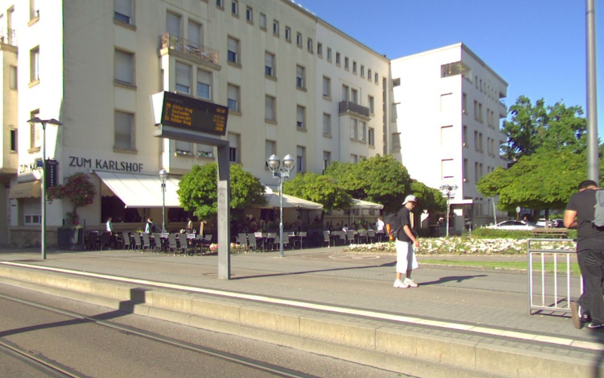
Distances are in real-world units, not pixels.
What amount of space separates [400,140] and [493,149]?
13.5m

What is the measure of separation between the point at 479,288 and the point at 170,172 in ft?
67.0

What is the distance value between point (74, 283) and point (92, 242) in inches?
504

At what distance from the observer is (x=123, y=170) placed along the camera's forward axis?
23.9 metres

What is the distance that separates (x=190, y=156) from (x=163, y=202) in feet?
16.3

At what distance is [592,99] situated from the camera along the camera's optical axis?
18.7ft

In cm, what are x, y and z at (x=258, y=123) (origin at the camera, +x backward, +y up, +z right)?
(-3327, 463, -325)

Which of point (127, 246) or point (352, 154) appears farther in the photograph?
point (352, 154)

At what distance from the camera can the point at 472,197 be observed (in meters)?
48.6

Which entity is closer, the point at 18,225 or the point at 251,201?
the point at 251,201

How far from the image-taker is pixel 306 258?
17.1 metres

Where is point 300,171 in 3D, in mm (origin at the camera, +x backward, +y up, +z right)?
(-38153, 1413, -152)

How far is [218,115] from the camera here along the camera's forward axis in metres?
9.07

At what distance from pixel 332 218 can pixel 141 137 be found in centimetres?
2033

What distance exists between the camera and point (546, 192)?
29675mm

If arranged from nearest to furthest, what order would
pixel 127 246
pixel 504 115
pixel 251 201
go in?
pixel 127 246, pixel 251 201, pixel 504 115

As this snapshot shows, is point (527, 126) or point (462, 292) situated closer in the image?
point (462, 292)

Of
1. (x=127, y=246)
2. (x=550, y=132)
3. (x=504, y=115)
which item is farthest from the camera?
(x=550, y=132)

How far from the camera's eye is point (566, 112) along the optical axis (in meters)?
72.4

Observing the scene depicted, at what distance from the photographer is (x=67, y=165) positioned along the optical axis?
70.4ft

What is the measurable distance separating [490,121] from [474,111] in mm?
5070

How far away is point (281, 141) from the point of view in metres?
35.4

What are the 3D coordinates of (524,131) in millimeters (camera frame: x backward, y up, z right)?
(-71891, 8267, 33276)
